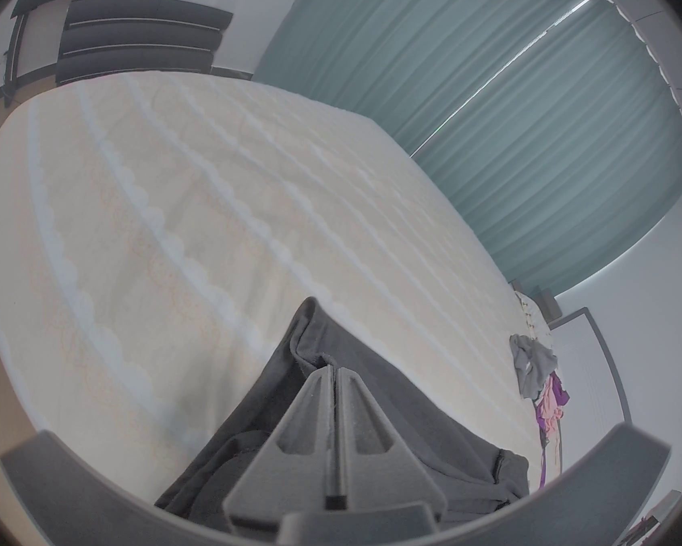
How far does the spot at (x=182, y=237) lie from the point of view of this shot?
(A) 139 millimetres
(B) 214 millimetres
A
So is the spot at (x=284, y=314) further from the camera than 320 millimetres, would you say?
(A) No
(B) Yes
A
What's the distance to the spot at (x=217, y=107) from the camera position?
(A) 779 millimetres
(B) 246 millimetres
(C) 361 millimetres
(D) 530 millimetres
B
